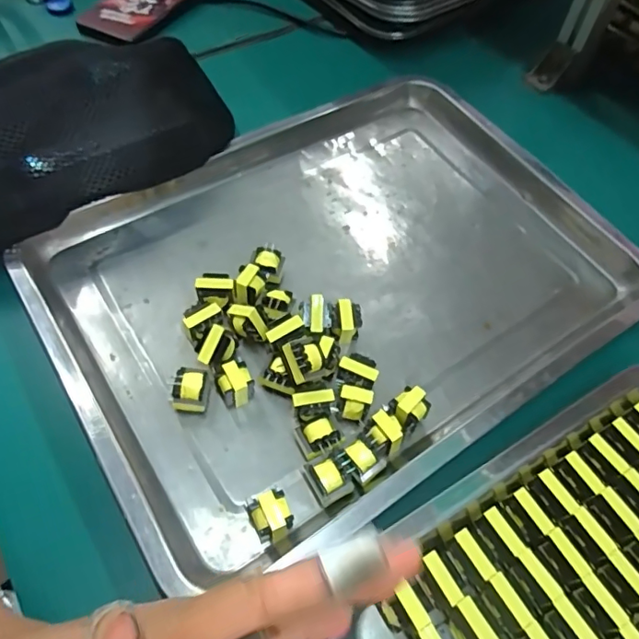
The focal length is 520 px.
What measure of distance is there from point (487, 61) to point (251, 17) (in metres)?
0.270

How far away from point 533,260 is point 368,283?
0.135m

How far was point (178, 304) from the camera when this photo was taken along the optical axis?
358 millimetres

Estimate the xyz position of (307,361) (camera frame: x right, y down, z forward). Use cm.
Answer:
(-0.7, 2.4, 29.7)

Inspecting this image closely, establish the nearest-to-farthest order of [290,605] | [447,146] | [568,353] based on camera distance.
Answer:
[290,605] < [568,353] < [447,146]

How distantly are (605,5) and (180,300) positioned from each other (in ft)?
1.559

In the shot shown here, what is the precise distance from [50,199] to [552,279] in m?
0.359

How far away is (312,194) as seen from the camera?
425 millimetres

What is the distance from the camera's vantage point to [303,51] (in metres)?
0.552

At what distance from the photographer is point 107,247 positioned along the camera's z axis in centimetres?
37.6

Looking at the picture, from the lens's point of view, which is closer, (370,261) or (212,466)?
(212,466)

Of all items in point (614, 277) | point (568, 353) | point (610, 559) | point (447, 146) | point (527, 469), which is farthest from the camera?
point (447, 146)

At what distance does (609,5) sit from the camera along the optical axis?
0.486 m

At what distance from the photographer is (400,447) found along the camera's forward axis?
0.309 metres

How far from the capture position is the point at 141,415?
1.005 feet

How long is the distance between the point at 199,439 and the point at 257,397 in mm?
43

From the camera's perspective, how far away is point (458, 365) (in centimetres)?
34.9

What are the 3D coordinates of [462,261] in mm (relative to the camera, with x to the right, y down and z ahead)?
(112, -46, 405)

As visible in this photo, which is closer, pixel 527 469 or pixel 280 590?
pixel 280 590

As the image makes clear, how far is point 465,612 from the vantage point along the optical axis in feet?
0.796

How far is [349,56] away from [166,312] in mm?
359

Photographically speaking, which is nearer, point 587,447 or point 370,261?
point 587,447

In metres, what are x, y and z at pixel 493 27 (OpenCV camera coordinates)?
(0.202, -0.342, 0.603)
